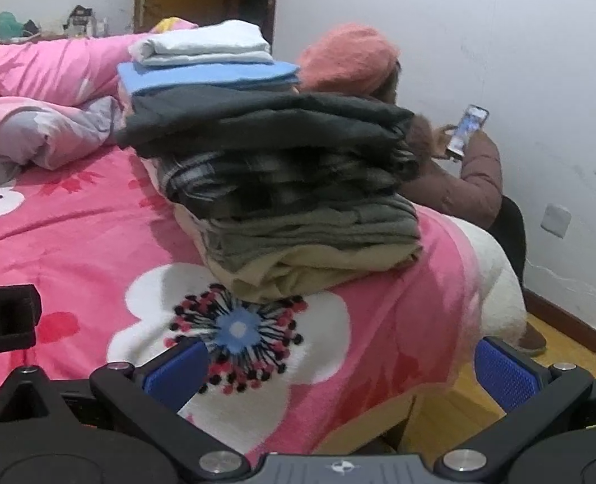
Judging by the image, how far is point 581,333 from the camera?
38.21 inches

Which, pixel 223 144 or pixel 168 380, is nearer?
pixel 168 380

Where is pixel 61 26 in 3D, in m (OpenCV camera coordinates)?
(-1.428, -1.245, 1.917)

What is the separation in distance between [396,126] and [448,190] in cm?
43.2

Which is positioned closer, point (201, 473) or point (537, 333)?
point (201, 473)

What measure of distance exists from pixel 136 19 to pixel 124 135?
7.073 feet

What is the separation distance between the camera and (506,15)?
3.196 feet

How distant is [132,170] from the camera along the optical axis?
0.677m

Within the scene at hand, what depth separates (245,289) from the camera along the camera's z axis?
0.368 meters

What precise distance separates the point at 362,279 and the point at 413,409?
0.365 metres

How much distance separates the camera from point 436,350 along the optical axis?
459 mm

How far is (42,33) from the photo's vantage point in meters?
1.831

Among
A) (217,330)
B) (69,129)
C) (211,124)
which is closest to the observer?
(211,124)

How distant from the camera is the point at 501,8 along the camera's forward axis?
0.979m

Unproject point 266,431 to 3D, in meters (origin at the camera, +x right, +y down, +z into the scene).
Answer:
(-0.032, 0.175, 0.359)

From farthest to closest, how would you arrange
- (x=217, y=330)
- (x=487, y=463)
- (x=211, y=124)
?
(x=217, y=330) → (x=211, y=124) → (x=487, y=463)

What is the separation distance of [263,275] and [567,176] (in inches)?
38.98

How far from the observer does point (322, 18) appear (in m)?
1.669

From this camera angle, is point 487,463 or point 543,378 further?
point 543,378

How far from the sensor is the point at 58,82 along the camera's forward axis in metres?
0.679

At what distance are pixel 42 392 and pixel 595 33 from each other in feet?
3.972

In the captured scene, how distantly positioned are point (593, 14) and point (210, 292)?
1.116 metres

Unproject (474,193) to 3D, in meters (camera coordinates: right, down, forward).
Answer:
(0.340, -0.094, 0.750)
